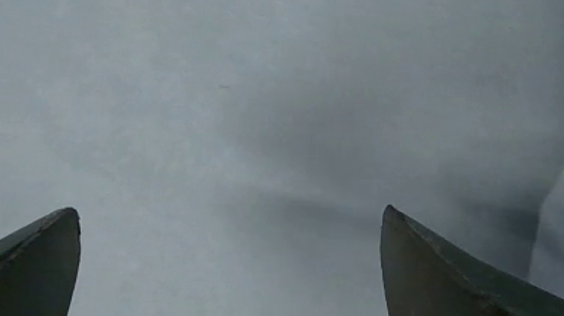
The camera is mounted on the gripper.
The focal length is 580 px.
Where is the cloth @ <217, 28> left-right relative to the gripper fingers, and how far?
left by 0.5 cm
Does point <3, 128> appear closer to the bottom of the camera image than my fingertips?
no
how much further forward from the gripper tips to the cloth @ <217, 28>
7.0 cm
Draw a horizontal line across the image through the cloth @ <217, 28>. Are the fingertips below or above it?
below
